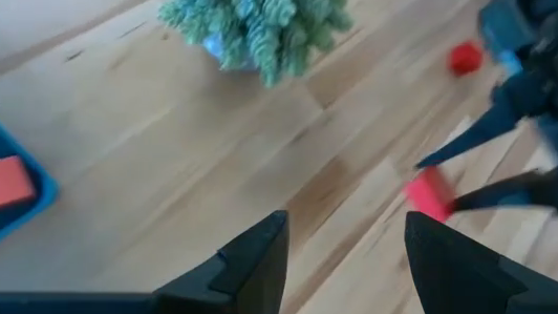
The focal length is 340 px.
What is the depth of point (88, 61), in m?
0.277
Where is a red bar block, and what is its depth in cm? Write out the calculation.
Location: (430, 192)
Endpoints: (418, 175), (447, 219)
Size in the image = sqrt((447 - 418)^2 + (219 - 175)^2) = 53 px
Actual size ≈ 3.8 cm
Depth = focal length * actual size / size in the image = 340 * 3.8 / 53 = 24.4 cm
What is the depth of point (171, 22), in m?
0.252
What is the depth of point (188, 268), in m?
0.296
